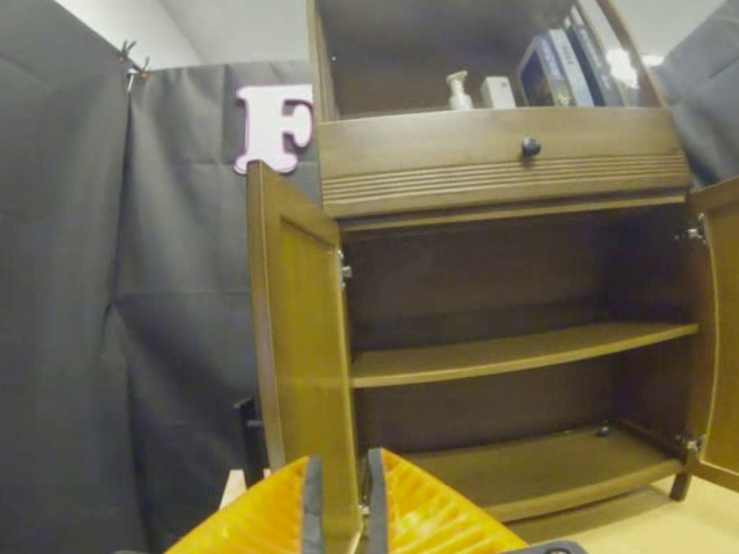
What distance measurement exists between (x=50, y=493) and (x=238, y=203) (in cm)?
100.5

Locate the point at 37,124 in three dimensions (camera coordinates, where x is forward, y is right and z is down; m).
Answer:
(0.781, -0.830, -0.416)

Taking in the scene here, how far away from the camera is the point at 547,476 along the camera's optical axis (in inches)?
26.86

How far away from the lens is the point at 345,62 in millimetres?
978

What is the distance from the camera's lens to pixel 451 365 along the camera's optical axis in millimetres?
605

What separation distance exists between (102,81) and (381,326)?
120.5 cm

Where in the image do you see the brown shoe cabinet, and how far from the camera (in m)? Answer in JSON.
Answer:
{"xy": [500, 156], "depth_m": 0.582}

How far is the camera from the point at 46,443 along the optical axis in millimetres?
660

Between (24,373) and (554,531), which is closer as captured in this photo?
(554,531)

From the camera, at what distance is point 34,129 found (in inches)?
30.42

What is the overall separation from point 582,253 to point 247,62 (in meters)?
1.283

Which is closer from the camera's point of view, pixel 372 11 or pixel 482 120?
pixel 482 120

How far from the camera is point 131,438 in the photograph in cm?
92.5

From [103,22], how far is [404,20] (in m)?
1.636

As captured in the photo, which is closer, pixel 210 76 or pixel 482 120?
pixel 482 120

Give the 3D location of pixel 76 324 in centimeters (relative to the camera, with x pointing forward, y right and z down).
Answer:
(85.1, -68.8, 14.6)

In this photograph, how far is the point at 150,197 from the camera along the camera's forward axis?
1.124m

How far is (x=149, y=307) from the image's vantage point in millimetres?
1060
